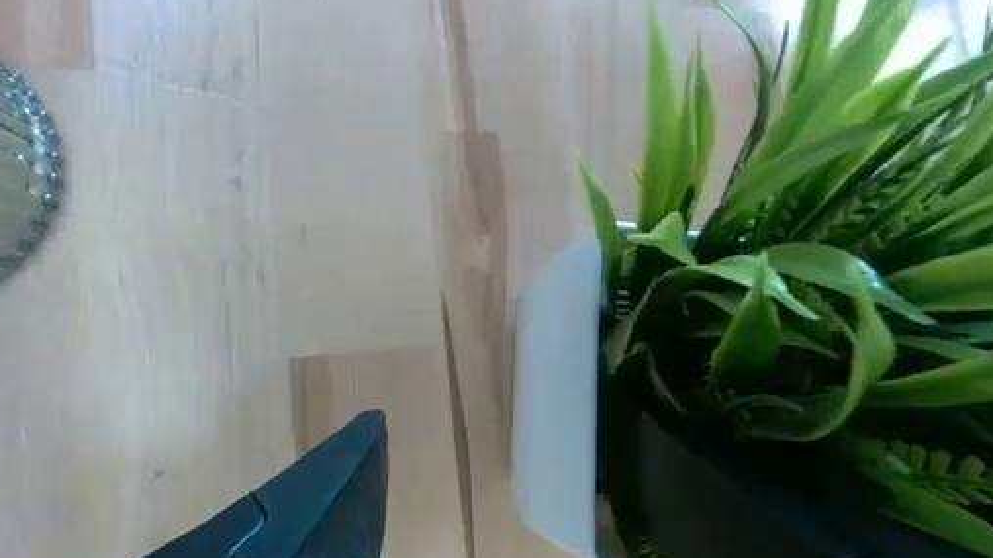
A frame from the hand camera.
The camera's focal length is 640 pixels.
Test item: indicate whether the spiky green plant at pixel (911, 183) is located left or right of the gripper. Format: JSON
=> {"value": "right"}
